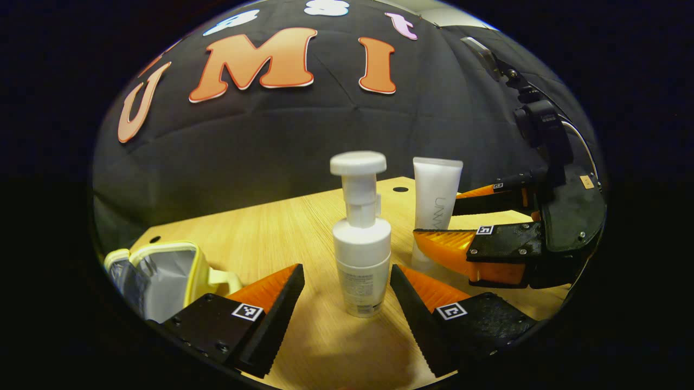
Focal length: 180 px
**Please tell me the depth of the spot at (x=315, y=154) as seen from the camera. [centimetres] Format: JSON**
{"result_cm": 55.0}

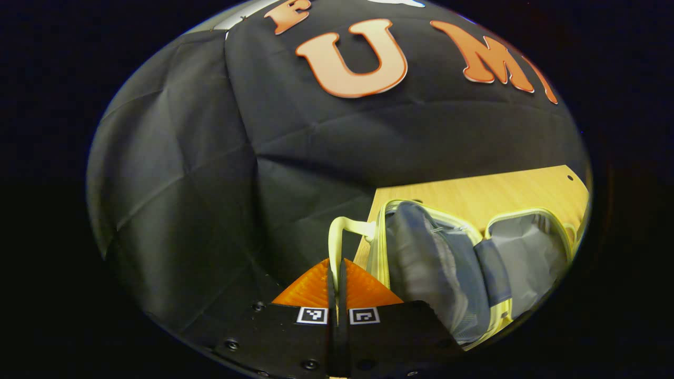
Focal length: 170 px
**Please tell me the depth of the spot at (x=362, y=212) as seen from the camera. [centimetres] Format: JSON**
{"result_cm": 74.2}

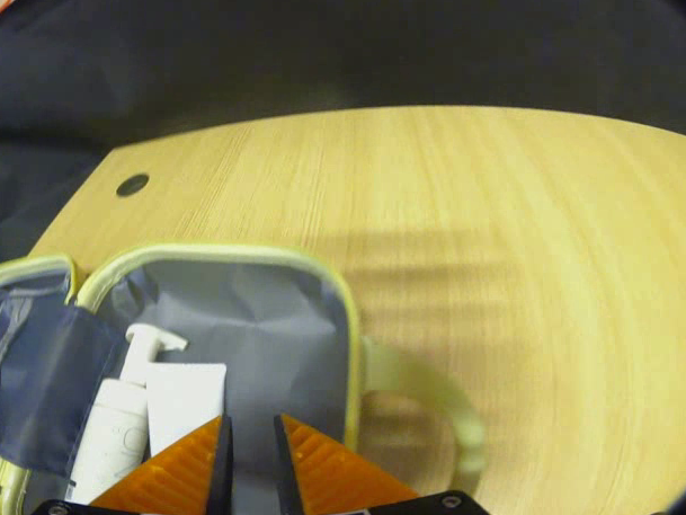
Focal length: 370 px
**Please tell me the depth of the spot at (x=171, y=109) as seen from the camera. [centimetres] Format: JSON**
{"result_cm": 43.6}

